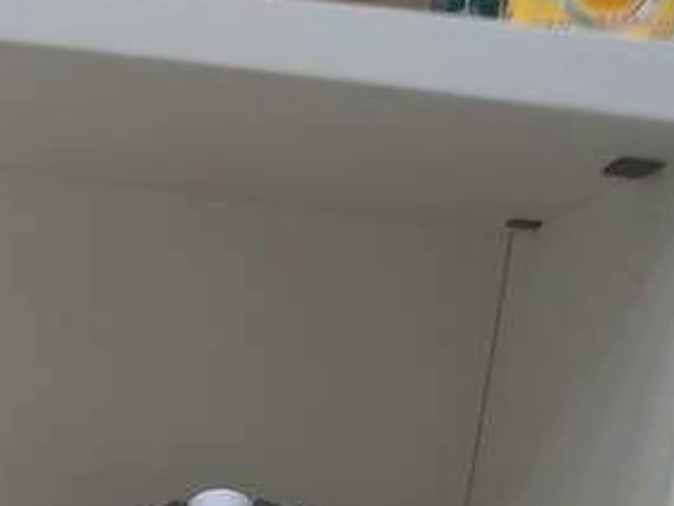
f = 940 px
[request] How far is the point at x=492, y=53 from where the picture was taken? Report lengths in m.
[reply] Approx. 0.221 m.
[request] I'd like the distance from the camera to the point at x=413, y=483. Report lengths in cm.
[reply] Approx. 45.0 cm.
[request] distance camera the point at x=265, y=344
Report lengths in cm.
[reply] Approx. 45.3 cm.
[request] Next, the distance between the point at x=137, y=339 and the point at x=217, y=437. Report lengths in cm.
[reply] Approx. 6.2 cm.
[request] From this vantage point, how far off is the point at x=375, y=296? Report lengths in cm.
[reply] Approx. 45.6 cm.
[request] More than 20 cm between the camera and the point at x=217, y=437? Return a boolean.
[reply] True
